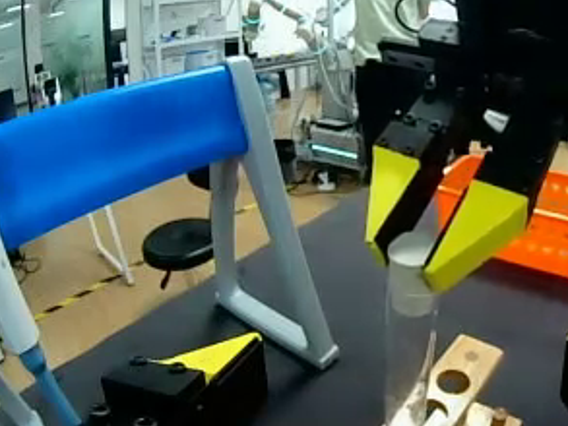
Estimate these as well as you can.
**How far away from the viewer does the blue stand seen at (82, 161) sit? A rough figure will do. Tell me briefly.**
24 cm or so.

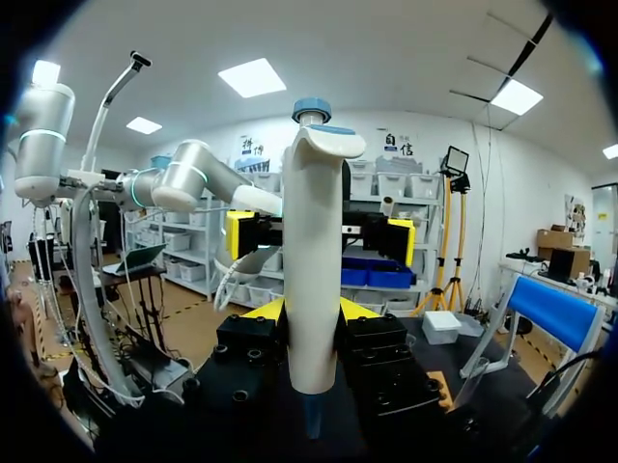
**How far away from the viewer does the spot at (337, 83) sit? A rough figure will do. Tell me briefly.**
184 cm or so.

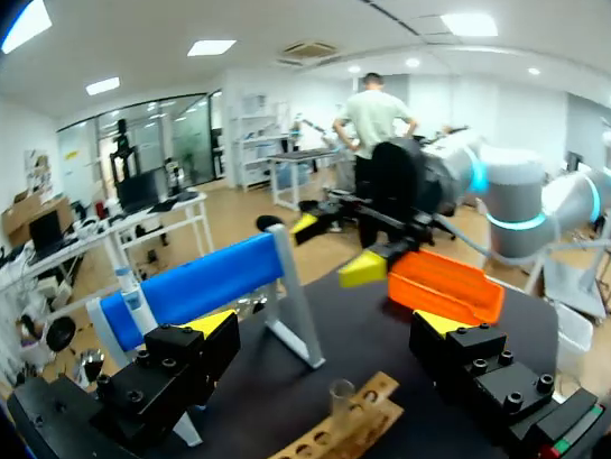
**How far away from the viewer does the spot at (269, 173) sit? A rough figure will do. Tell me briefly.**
463 cm or so.

